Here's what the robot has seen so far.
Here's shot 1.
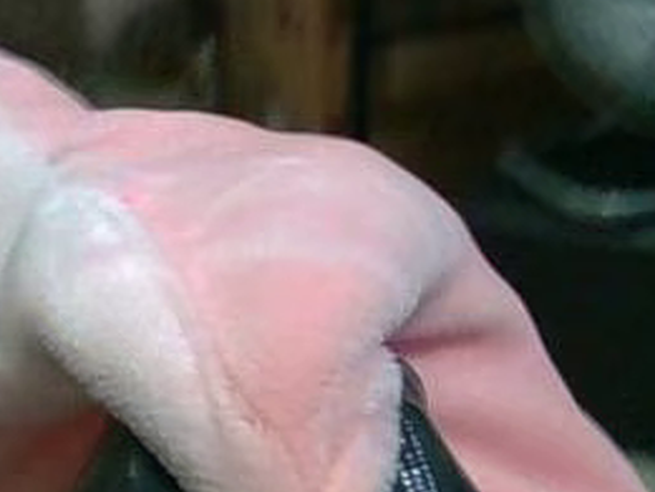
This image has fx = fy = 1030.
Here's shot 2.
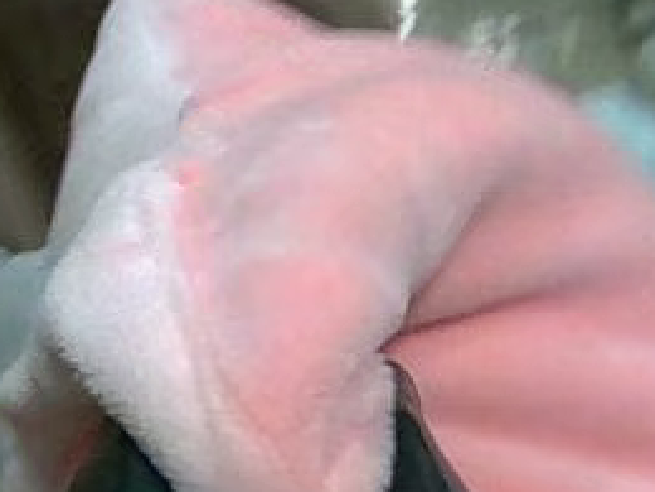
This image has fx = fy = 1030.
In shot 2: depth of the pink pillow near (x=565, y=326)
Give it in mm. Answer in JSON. {"estimate_mm": 126}
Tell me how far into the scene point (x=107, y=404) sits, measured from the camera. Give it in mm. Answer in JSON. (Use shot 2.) {"estimate_mm": 71}
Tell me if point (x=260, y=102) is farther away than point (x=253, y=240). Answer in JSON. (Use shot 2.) {"estimate": true}
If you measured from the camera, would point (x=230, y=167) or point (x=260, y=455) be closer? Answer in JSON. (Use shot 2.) {"estimate": "point (x=260, y=455)"}
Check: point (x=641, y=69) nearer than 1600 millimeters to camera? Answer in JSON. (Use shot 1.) {"estimate": true}
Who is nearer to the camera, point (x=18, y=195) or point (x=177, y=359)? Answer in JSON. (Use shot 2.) {"estimate": "point (x=177, y=359)"}
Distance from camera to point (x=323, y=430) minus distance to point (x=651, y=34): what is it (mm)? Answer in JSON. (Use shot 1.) {"estimate_mm": -1118}
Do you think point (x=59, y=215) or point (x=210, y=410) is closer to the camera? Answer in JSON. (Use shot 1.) {"estimate": "point (x=210, y=410)"}
